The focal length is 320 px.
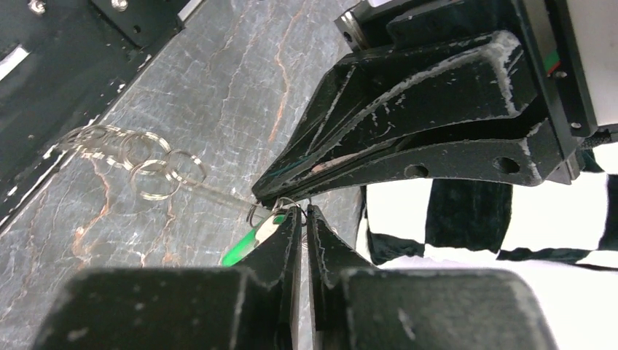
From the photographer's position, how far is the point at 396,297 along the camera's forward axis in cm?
3.1

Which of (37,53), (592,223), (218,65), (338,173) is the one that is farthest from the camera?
(592,223)

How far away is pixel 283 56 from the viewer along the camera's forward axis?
40.2cm

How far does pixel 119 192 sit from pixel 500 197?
53.8 cm

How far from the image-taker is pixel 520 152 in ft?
0.31

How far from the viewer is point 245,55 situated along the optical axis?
36.0 centimetres

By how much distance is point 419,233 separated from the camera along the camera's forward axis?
1.898 feet

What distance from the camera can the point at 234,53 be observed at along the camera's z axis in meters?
0.35

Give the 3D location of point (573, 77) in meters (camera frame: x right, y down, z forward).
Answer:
(0.077, -0.029, 0.091)

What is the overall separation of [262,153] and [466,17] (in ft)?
1.11

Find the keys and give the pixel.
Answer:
(240, 251)

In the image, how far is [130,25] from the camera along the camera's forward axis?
26.1 cm

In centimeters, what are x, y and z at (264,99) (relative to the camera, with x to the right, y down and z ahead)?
(-5.4, -9.6, 39.4)

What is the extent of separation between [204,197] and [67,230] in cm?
13.0

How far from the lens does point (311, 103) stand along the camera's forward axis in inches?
6.47

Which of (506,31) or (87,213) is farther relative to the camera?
(87,213)

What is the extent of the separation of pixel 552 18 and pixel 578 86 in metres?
0.02

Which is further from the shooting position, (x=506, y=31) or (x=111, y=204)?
(x=111, y=204)
